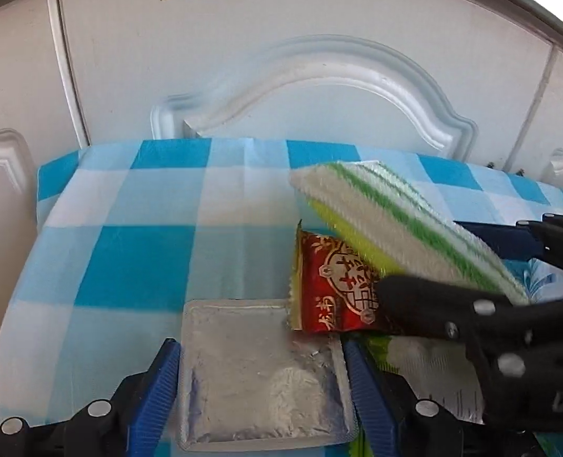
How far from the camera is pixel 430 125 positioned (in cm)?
25.4

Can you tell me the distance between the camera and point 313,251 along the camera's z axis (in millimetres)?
137

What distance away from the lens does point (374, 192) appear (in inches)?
5.09

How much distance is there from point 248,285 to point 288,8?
17.9cm

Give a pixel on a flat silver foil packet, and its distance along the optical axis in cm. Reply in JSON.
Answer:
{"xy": [263, 377], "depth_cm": 11.1}

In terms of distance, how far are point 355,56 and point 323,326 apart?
19.2 cm

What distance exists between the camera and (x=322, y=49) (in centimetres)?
20.3

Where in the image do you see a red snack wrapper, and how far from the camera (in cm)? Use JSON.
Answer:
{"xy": [334, 288], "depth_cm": 12.5}

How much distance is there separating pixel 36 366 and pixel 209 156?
173 mm

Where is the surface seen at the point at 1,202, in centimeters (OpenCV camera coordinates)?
(-29.4, -3.8, 24.5)

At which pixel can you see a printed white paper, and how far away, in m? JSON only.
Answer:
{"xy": [442, 383], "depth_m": 0.101}

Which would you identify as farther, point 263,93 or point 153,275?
point 263,93

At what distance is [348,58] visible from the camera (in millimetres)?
209

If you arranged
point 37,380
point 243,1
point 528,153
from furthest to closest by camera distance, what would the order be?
point 528,153, point 243,1, point 37,380

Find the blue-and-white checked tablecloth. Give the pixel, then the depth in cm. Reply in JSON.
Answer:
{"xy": [143, 256], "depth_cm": 15.4}

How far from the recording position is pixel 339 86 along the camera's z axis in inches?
8.87

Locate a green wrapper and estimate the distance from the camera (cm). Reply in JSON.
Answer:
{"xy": [361, 452], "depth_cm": 9.6}

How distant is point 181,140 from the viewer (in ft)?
0.771

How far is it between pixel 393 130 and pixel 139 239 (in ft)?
0.702

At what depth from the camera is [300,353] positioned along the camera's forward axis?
118 millimetres

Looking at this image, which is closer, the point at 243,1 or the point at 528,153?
the point at 243,1

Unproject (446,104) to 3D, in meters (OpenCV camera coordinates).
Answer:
(0.142, -0.109, 0.238)

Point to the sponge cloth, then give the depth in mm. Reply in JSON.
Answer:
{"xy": [395, 231], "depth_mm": 118}
